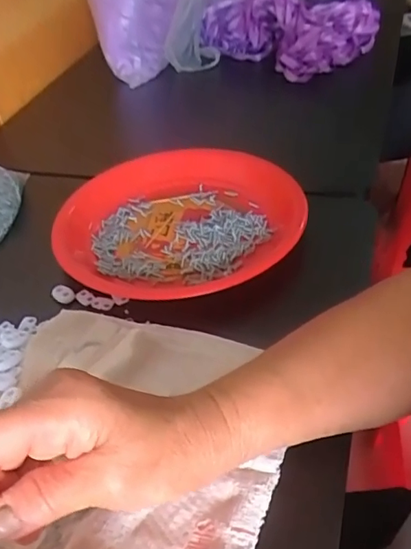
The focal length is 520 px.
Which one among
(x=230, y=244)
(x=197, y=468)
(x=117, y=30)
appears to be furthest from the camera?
(x=117, y=30)

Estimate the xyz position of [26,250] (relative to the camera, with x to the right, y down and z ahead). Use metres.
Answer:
(-0.183, -0.022, 0.548)

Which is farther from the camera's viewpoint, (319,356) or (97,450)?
(319,356)

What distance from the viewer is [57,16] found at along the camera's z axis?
1.12 meters

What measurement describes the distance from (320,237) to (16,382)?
295 millimetres

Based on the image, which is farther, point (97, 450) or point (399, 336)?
point (399, 336)

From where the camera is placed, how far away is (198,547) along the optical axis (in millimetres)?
269

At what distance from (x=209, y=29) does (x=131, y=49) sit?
0.14 metres

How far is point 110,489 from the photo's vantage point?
211 mm

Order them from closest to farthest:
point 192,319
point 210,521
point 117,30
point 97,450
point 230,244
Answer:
point 97,450 → point 210,521 → point 192,319 → point 230,244 → point 117,30

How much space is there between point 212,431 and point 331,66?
0.67 m

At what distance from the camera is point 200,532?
27.7cm

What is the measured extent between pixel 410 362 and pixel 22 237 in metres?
0.41

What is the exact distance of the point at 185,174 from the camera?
0.57 m

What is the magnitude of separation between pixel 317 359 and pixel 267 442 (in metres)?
0.06

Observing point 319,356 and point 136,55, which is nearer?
point 319,356

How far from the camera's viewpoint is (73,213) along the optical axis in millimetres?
460

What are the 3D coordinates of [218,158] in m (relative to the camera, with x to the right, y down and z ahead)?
(0.014, -0.116, 0.559)

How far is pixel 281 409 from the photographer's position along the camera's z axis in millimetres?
273

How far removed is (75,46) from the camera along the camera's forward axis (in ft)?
3.81

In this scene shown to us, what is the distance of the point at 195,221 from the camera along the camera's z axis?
508 millimetres

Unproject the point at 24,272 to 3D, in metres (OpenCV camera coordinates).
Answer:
(-0.180, 0.000, 0.529)

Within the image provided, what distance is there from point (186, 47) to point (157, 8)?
7.5cm
